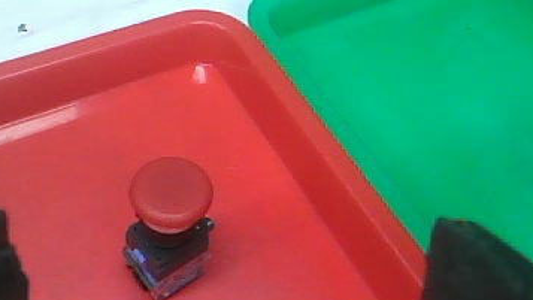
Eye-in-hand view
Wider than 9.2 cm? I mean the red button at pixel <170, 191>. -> no
